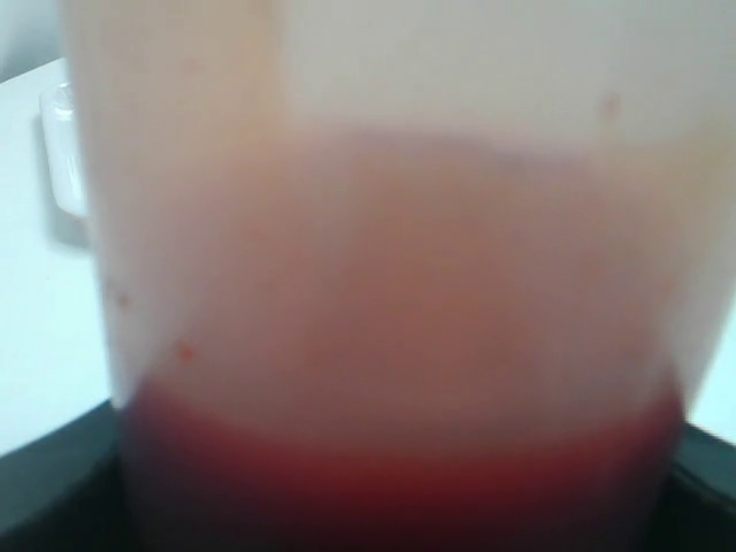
> What distance is there between the spot at (39, 406) and the spot at (55, 76)?
A. 19 centimeters B. 31 centimeters
B. 31 centimeters
> What distance is there between the spot at (16, 220) and the spot at (43, 81)?
A. 4 centimeters B. 19 centimeters C. 41 centimeters D. 9 centimeters
B. 19 centimeters
> What distance is there between the spot at (16, 398) and the spot at (82, 222)?
A. 5 centimeters B. 10 centimeters
B. 10 centimeters
> Would you say the spot at (82, 222) is behind the spot at (43, 81), depth-wise, from the camera's view?
A. Yes B. No
B. No
> How far away from the viewer does the spot at (91, 292) sit?
A. 10 centimeters B. 20 centimeters
B. 20 centimeters
> Which object lies further away from the lens, the spot at (39, 406) or the spot at (55, 76)?
A. the spot at (39, 406) B. the spot at (55, 76)
B. the spot at (55, 76)
> Distance of the spot at (16, 220) from the lens?
A. 76 centimeters B. 25 centimeters C. 43 centimeters D. 133 centimeters
B. 25 centimeters
